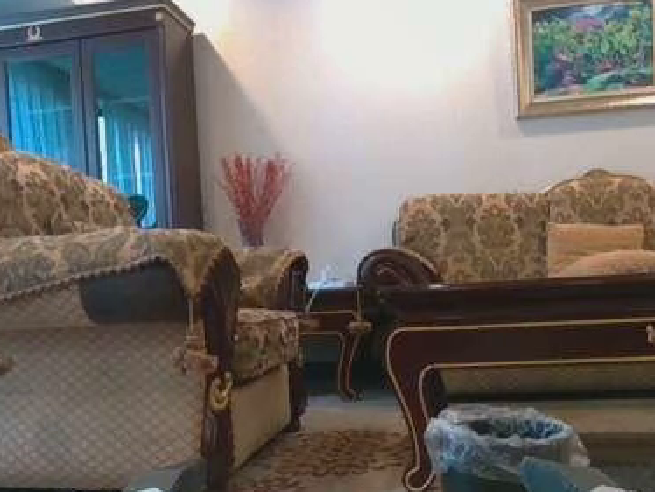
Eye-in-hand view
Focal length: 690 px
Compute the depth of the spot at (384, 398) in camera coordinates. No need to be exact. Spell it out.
Two hundred ninety-seven centimetres
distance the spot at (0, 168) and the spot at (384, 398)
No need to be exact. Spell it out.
One hundred seventy-nine centimetres
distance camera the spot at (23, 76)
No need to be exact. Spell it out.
Three hundred ninety-four centimetres
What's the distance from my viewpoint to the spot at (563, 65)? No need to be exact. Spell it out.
Three hundred seventy-four centimetres
